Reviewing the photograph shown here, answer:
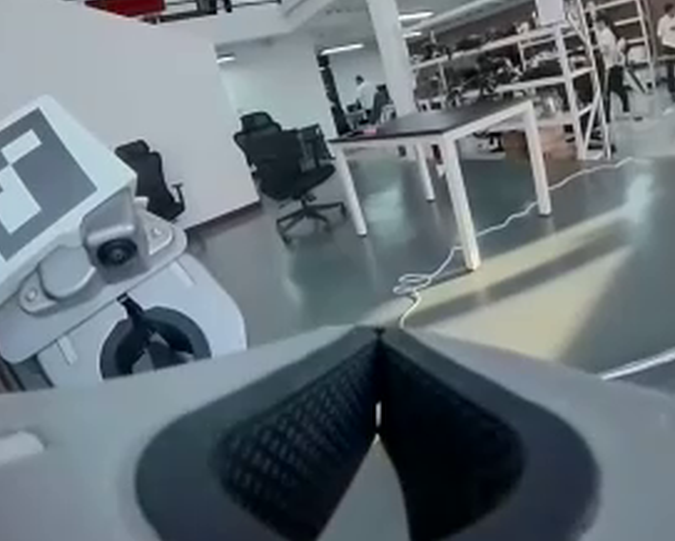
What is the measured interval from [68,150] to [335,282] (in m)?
2.010

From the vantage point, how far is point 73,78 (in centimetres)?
287.4

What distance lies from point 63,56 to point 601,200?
4507 millimetres

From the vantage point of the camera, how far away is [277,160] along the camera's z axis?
9.445ft

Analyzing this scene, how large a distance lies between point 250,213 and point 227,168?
0.548 meters

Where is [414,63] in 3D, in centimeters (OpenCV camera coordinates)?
(79.0, -209.3, 341.1)

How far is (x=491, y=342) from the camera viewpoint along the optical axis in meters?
1.333

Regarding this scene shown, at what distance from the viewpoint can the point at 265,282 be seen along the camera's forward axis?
243.0 centimetres

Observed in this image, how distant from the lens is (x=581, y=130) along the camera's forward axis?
2.569 meters

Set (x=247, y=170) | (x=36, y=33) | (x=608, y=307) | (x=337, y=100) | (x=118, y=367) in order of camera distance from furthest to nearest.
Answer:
(x=337, y=100) → (x=247, y=170) → (x=36, y=33) → (x=608, y=307) → (x=118, y=367)

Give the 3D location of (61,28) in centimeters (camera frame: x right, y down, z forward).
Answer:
(-272.6, -201.3, 267.1)

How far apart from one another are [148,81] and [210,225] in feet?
5.334

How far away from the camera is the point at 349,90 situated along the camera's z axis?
679.9 cm

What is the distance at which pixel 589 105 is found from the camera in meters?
2.502

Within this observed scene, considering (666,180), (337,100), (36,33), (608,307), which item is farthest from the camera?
(337,100)

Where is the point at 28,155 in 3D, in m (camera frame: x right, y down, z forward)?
(-0.151, -0.043, 0.153)

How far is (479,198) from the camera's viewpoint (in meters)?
2.576

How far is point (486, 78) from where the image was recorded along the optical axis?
9.520 feet

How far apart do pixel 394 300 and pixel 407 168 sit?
8.762ft

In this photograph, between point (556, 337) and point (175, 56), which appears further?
point (175, 56)

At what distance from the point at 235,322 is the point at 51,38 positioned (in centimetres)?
414.7

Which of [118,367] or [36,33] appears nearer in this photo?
[118,367]

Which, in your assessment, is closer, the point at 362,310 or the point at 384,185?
the point at 362,310
